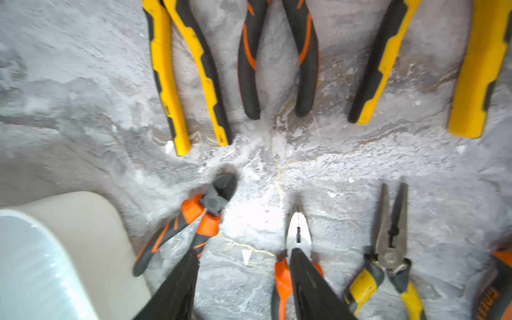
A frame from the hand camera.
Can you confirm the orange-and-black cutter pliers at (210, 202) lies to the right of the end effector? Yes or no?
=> no
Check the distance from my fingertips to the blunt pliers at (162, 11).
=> Around 17.3 cm, I'd say.
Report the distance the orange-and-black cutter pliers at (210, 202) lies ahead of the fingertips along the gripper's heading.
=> The orange-and-black cutter pliers at (210, 202) is 6.9 cm ahead.
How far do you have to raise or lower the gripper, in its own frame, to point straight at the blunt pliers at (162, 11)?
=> The up/down move of the end effector in its own frame that lines it up with the blunt pliers at (162, 11) is 12.0 cm up.
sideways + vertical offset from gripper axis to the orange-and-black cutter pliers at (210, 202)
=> Aligning the claw with the orange-and-black cutter pliers at (210, 202) in the gripper frame takes 3.4 cm left and 2.1 cm down.
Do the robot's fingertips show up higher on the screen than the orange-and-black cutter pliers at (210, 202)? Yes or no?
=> No.
